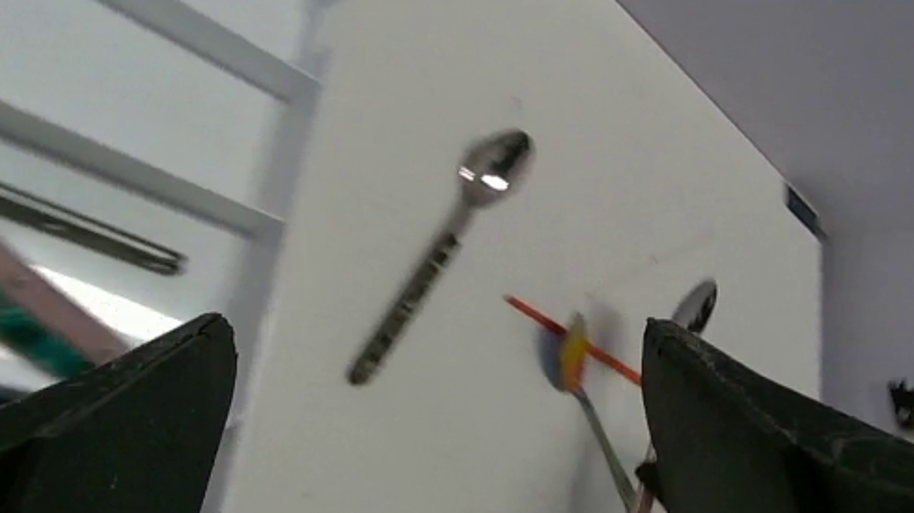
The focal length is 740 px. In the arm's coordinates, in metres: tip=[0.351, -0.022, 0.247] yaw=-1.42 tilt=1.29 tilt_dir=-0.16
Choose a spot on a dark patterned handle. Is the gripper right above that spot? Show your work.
Dark patterned handle: at (398, 316)
Where the gripper would land: (51, 392)
Gap right in the image ≈ 0.179 m
Gap up in the image ≈ 0.055 m
Image right, in the arm's axes = (cos(yaw), sin(yaw)) = (cos(-1.42), sin(-1.42)) = (0.150, -0.989)
Image up, in the arm's axes = (-sin(yaw), cos(yaw)) = (0.989, 0.150)
Move = gap right × image right + gap up × image up = 0.179 × (0.150, -0.989) + 0.055 × (0.989, 0.150) = (0.081, -0.169) m
Target = tip + move = (0.351, -0.022) + (0.081, -0.169) = (0.432, -0.191) m
Length of the move = √(0.081² + (-0.169)²) = 0.187 m
Lined up (within 0.02 m)? 0.187 ≥ 0.02, so no
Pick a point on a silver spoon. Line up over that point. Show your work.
Silver spoon: at (495, 163)
Where the gripper would land: (51, 392)
Gap right in the image ≈ 0.242 m
Gap up in the image ≈ 0.164 m
Image right, in the arm's axes = (cos(yaw), sin(yaw)) = (cos(-1.42), sin(-1.42)) = (0.150, -0.989)
Image up, in the arm's axes = (-sin(yaw), cos(yaw)) = (0.989, 0.150)
Move = gap right × image right + gap up × image up = 0.242 × (0.150, -0.989) + 0.164 × (0.989, 0.150) = (0.198, -0.215) m
Target = tip + move = (0.351, -0.022) + (0.198, -0.215) = (0.549, -0.237) m
Length of the move = √(0.198² + (-0.215)²) = 0.292 m
Lined up already (within 0.02 m)? 0.292 ≥ 0.02, so no
